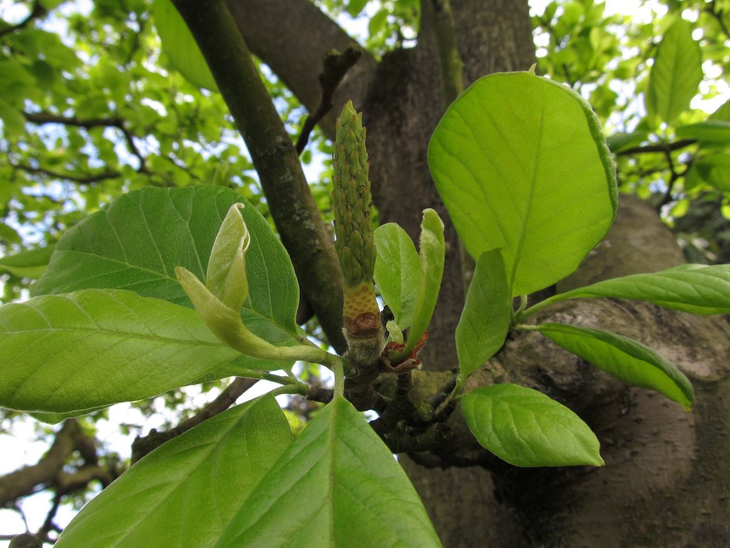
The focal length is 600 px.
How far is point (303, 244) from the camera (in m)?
0.217
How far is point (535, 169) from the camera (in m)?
0.139
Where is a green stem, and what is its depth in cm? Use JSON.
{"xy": [541, 306], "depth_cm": 18.1}
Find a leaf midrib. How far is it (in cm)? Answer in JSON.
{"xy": [529, 200], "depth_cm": 14.4}
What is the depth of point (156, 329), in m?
0.126
